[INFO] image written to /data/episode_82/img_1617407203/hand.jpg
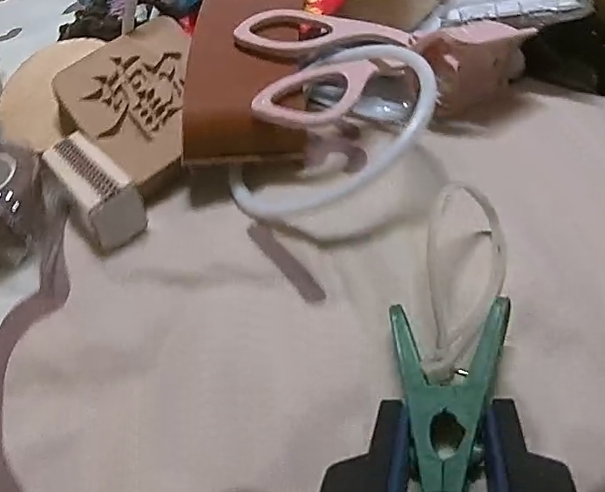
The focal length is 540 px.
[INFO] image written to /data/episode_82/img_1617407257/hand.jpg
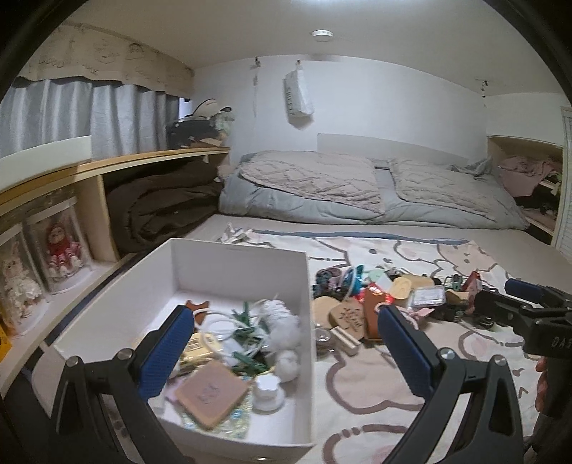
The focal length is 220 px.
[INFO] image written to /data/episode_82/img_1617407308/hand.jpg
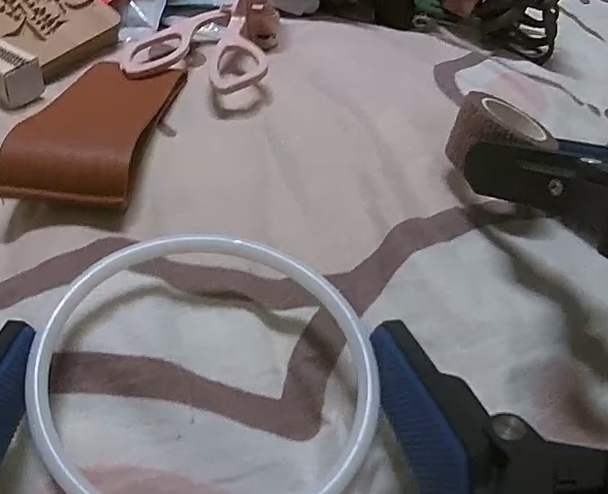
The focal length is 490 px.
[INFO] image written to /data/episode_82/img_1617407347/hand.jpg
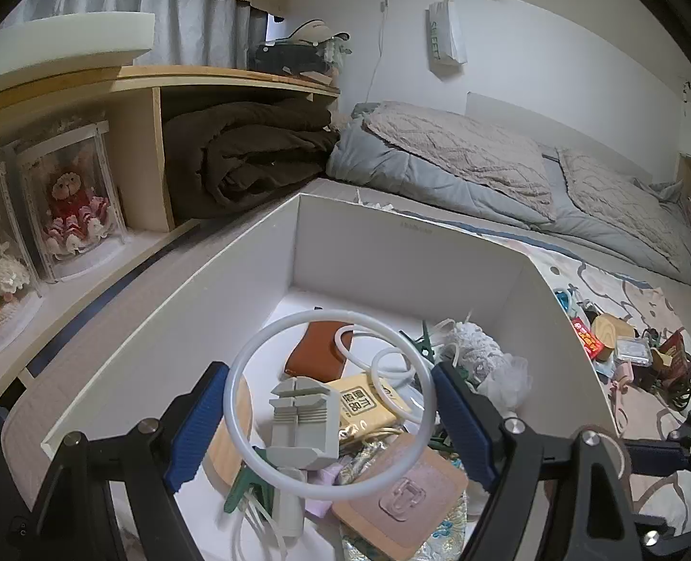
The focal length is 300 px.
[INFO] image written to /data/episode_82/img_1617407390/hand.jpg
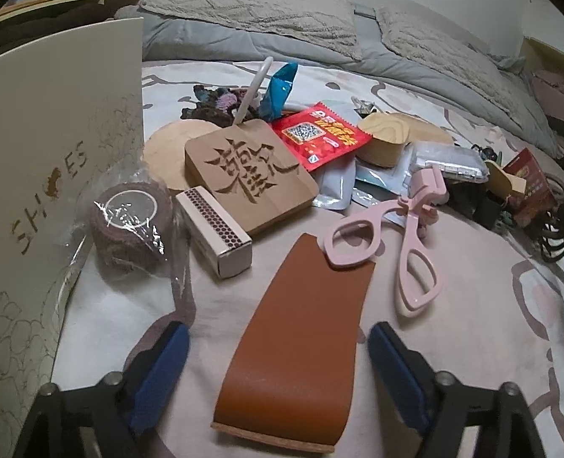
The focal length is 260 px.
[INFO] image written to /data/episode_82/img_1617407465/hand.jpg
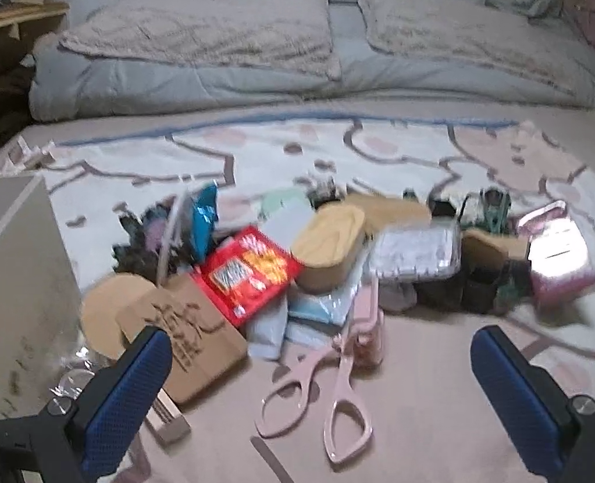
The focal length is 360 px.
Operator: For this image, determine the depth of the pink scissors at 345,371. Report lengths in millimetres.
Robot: 205 mm
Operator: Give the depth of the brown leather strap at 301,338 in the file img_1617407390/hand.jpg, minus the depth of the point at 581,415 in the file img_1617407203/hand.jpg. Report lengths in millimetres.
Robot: -24 mm
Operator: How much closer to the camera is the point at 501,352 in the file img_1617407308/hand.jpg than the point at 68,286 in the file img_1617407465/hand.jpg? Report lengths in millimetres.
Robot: 93 mm
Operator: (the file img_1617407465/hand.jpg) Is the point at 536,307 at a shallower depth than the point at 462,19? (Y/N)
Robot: Y
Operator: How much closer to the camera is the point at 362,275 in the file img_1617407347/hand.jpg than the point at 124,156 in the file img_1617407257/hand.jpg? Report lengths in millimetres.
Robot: 138 mm
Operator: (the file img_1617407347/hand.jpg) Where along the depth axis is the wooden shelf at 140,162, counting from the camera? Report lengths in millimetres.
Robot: 358 mm
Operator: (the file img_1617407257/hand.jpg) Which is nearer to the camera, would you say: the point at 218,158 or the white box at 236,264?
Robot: The white box at 236,264
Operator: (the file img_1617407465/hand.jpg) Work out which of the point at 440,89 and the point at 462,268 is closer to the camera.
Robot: The point at 462,268
